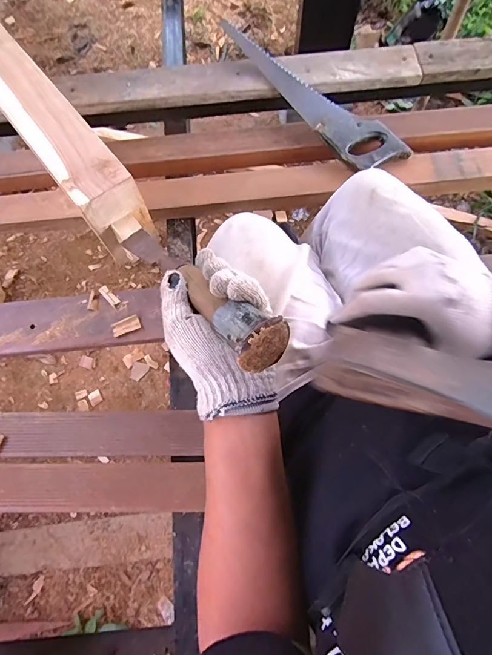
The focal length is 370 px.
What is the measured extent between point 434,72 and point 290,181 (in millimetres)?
387

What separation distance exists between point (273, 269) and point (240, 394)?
0.22 m

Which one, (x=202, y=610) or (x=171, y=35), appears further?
(x=171, y=35)

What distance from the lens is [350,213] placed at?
0.54 metres

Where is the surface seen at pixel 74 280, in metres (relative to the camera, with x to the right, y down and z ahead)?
(-0.782, -0.215, 1.674)

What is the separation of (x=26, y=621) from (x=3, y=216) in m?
1.39

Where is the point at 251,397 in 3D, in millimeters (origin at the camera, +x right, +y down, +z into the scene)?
(4, 59, 307)

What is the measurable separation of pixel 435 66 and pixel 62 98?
28.43 inches

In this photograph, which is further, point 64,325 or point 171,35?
point 171,35

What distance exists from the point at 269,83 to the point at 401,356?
739mm

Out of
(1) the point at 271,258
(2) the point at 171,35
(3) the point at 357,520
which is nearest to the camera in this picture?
(3) the point at 357,520

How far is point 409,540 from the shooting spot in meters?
0.19

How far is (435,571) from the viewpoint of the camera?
0.15 meters

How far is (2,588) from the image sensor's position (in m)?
1.32

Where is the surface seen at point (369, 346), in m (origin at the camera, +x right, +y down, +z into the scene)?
(0.073, 0.011, 0.218)

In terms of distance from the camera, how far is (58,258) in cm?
173.1

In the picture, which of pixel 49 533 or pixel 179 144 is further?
pixel 49 533

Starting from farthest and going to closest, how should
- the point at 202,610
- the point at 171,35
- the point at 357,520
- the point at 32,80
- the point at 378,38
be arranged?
the point at 378,38
the point at 171,35
the point at 32,80
the point at 202,610
the point at 357,520

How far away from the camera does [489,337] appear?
24.7cm

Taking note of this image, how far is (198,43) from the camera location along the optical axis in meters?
2.29

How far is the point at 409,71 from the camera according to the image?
2.461 ft

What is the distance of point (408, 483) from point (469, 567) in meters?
0.11

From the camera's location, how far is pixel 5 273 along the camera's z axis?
1.72 metres
